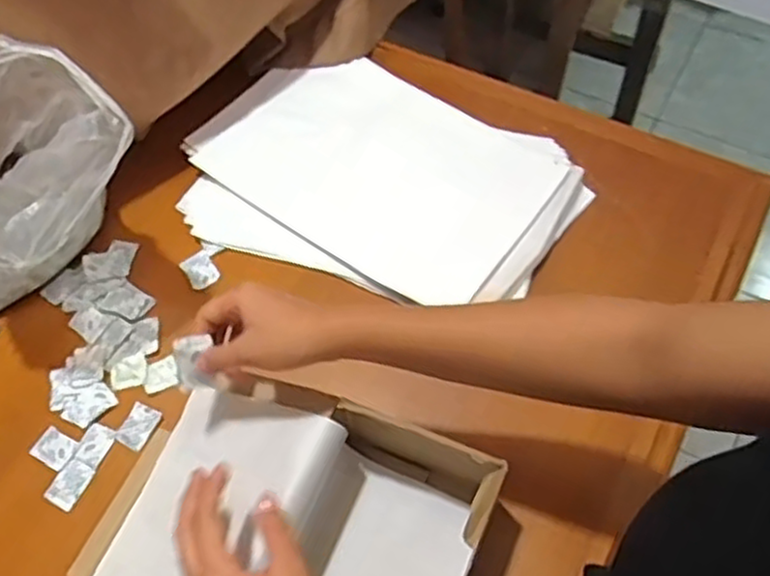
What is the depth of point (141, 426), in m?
0.639
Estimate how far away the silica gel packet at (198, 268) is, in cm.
72.6
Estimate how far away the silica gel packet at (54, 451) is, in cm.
63.6
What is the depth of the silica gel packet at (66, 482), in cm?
62.0
